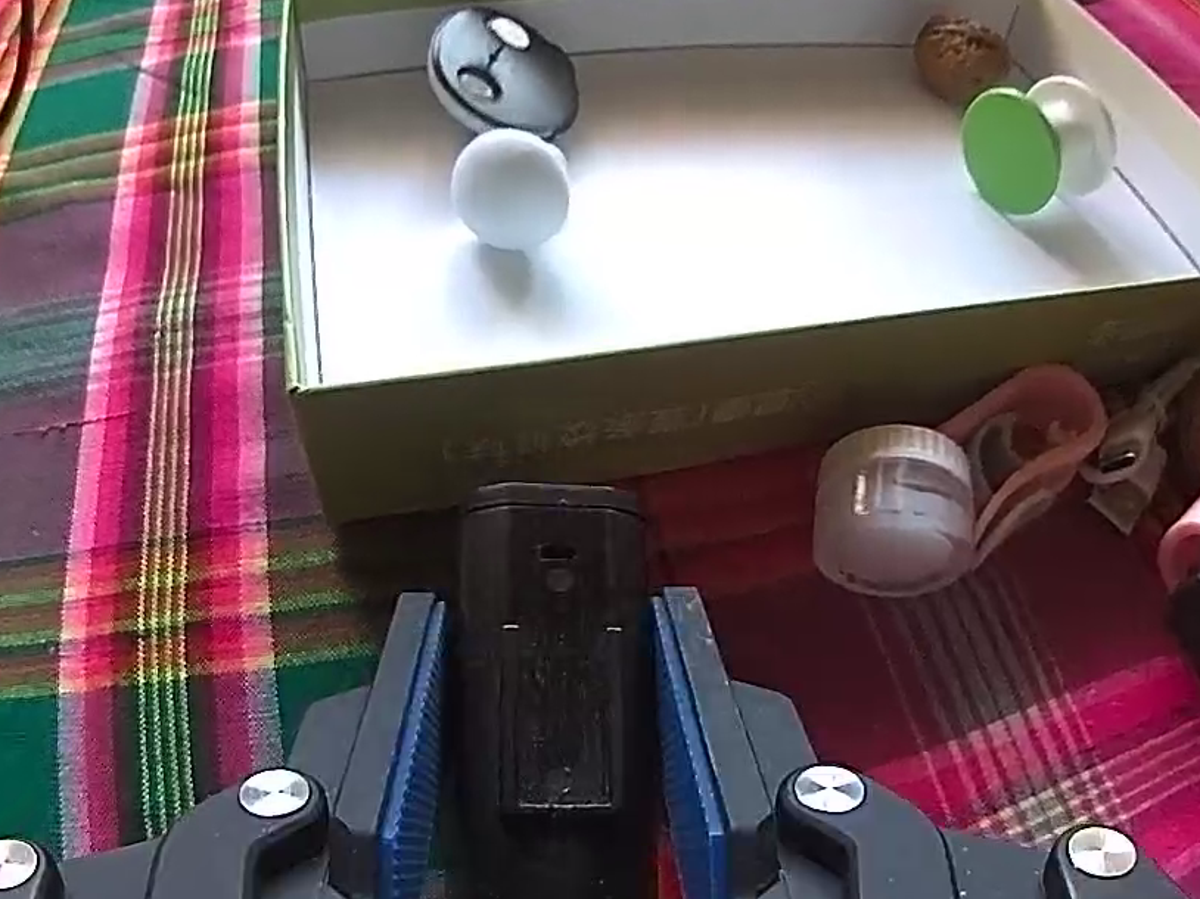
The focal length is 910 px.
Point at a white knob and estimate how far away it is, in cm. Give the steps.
Pixel: (512, 189)
Endpoints: (502, 250), (517, 130)
Span in the image = √((517 − 502)² + (250 − 130)²) = 121 px
Actual span ≈ 2.5 cm
Distance from the camera = focal length × actual span ÷ span in the image = 910 × 2.5 ÷ 121 = 18.8 cm
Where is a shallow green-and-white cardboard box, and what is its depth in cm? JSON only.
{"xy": [752, 403], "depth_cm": 14.9}
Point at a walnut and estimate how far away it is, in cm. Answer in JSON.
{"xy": [958, 59], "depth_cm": 23.3}
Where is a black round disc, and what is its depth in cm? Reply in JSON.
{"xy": [504, 71], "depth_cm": 20.8}
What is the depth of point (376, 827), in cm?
7.4
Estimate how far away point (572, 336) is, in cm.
17.9
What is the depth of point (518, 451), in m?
0.15
